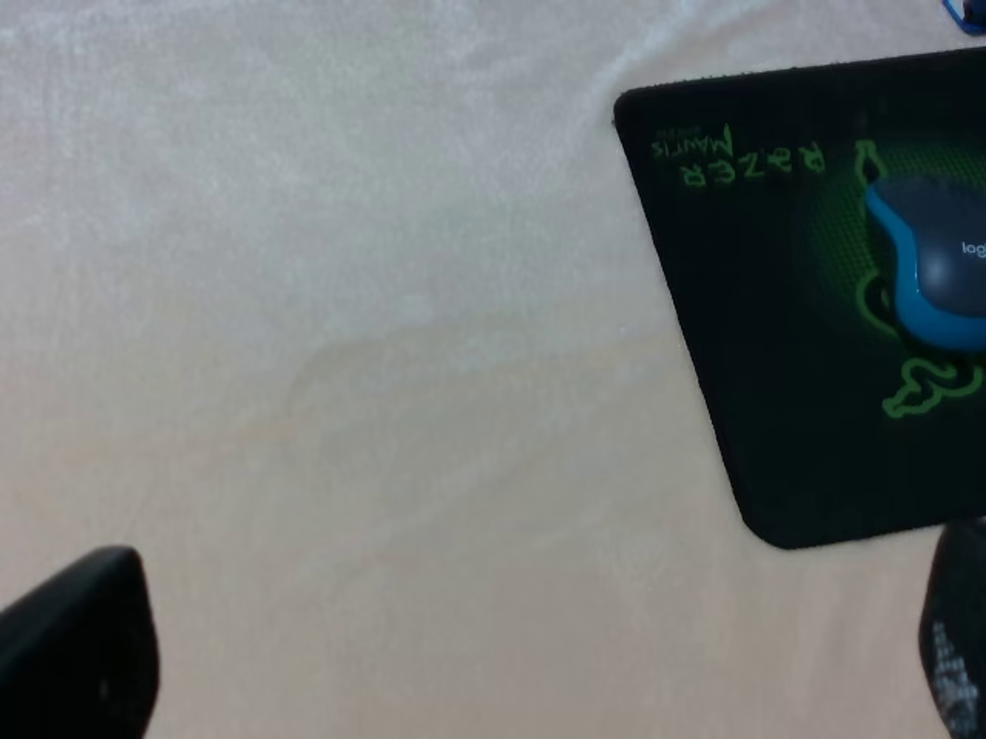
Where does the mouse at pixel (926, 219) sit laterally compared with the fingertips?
17.8 cm right.

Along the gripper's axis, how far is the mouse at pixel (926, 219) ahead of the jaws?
28.9 cm.

